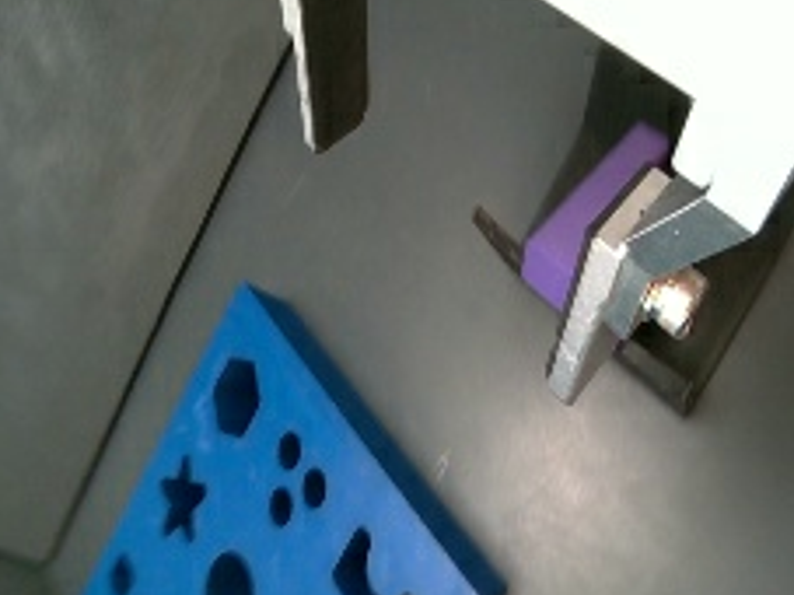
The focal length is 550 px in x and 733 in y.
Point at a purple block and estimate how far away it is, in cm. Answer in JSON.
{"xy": [554, 253], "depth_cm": 25.6}
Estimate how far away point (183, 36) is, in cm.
43.6
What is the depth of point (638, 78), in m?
0.29
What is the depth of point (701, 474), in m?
0.29
